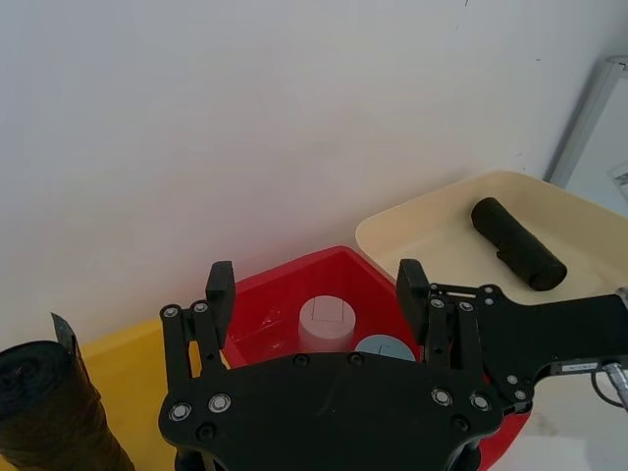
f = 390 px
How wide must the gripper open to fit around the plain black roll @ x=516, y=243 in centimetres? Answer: Around 5.5 centimetres
